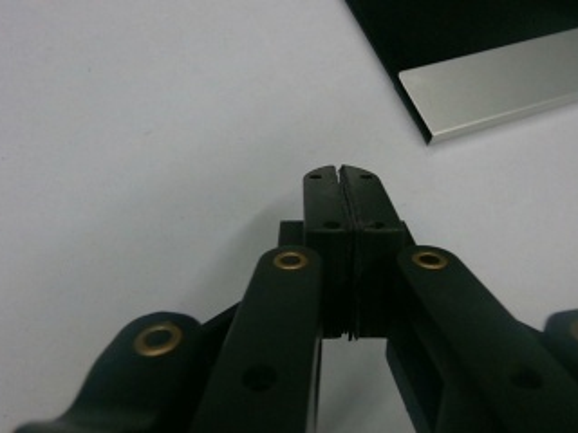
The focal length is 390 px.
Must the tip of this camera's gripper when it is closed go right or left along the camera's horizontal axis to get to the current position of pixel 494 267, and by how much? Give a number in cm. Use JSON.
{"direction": "right", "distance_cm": 5.3}

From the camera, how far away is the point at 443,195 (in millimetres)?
129

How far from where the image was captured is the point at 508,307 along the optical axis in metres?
0.114

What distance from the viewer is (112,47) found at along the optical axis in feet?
0.498

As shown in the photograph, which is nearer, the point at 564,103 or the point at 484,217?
the point at 484,217

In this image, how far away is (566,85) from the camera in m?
0.151

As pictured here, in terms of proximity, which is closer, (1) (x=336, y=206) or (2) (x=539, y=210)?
(1) (x=336, y=206)

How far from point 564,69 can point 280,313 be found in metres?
0.167

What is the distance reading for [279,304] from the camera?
64mm

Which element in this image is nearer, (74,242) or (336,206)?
(336,206)

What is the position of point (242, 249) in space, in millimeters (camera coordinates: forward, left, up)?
(119, 14, -10)

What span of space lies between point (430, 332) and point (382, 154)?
3.36 inches

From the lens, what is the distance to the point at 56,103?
140 millimetres

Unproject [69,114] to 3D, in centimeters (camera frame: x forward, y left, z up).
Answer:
(13.8, 7.5, 3.5)

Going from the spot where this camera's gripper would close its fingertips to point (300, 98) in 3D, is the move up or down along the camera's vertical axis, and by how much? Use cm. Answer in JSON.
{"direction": "up", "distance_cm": 3.9}

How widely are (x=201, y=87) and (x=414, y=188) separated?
0.084 metres

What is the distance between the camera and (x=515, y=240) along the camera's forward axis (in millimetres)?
123

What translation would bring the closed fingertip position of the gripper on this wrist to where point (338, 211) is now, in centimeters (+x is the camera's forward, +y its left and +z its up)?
(-2.0, 0.0, -0.4)

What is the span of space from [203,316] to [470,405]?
77 mm

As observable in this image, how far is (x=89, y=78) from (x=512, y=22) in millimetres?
174

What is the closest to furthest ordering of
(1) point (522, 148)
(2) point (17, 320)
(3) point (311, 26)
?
(2) point (17, 320) < (1) point (522, 148) < (3) point (311, 26)

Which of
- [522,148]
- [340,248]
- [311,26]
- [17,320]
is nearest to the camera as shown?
[340,248]

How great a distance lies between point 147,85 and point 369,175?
0.091 metres

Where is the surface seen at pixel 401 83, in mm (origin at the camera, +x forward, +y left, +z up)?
(148, -44, 51)

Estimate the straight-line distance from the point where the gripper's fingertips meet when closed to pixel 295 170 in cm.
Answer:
2.8

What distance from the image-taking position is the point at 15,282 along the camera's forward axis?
11.3cm

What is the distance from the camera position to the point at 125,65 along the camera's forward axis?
0.148m
